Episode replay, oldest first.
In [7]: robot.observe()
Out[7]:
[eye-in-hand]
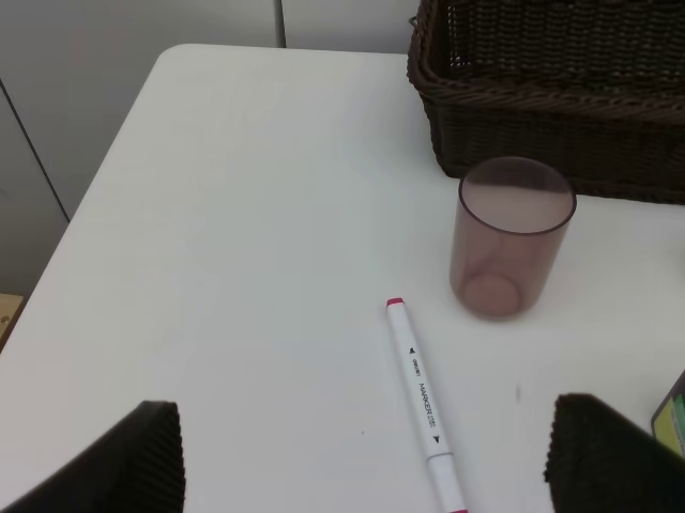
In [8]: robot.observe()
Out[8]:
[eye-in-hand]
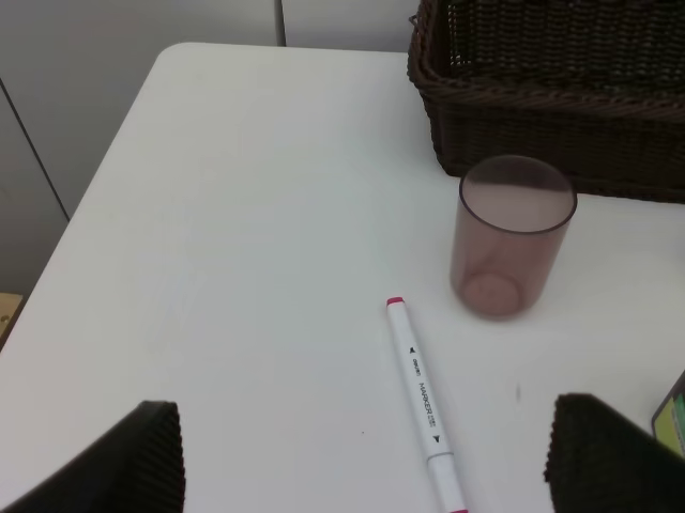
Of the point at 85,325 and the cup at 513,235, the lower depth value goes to the cup at 513,235.
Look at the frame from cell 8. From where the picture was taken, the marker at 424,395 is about 0.36 metres away.
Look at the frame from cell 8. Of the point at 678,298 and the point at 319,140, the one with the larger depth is the point at 319,140.
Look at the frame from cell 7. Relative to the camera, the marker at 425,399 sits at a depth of 0.36 metres.
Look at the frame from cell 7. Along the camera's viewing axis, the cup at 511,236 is 0.34 metres out.
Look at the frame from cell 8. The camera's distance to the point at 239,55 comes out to 0.61 metres.
